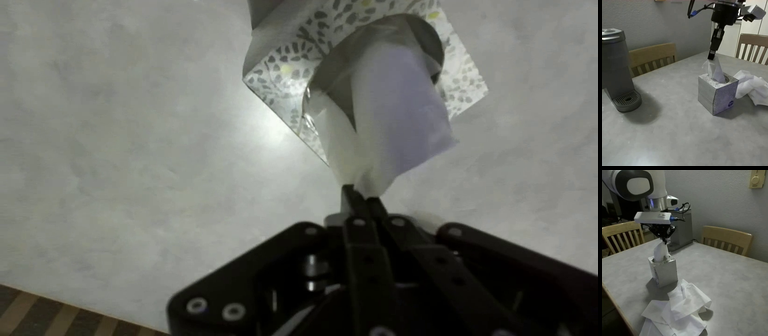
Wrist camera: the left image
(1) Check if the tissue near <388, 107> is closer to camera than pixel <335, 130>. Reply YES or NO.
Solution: YES
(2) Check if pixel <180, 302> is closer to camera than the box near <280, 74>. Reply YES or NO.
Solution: YES
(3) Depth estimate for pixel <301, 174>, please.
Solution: roughly 40.9 centimeters
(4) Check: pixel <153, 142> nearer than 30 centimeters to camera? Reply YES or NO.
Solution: NO
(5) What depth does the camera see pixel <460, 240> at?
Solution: roughly 11.6 centimeters
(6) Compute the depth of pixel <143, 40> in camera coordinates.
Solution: roughly 31.8 centimeters
